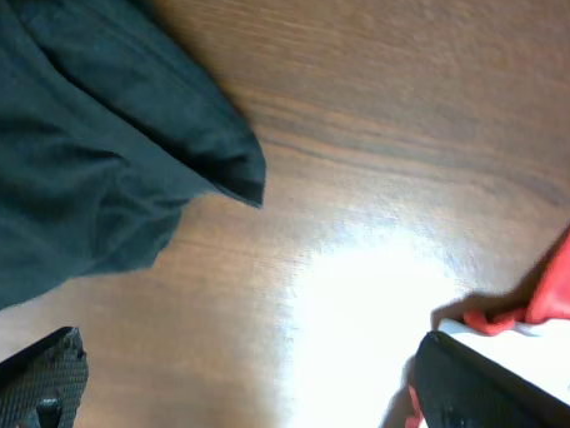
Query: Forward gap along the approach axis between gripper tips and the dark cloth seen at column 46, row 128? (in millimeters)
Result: 164
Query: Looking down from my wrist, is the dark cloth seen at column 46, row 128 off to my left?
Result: Yep
